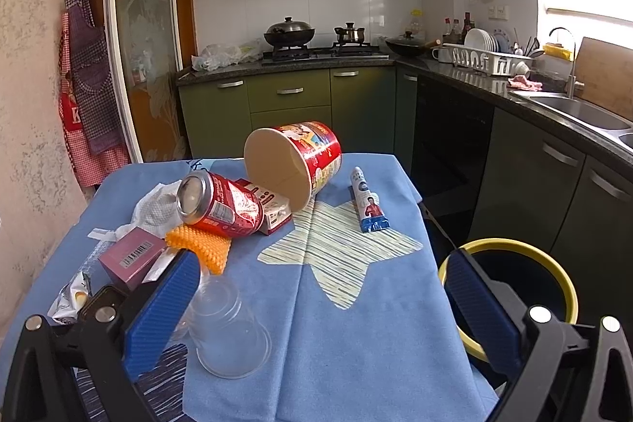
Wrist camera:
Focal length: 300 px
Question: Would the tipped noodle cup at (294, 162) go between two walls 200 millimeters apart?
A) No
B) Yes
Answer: B

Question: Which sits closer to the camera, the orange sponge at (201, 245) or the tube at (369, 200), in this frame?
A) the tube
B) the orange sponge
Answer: B

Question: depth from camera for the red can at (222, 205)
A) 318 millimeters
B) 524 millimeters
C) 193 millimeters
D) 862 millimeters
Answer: A

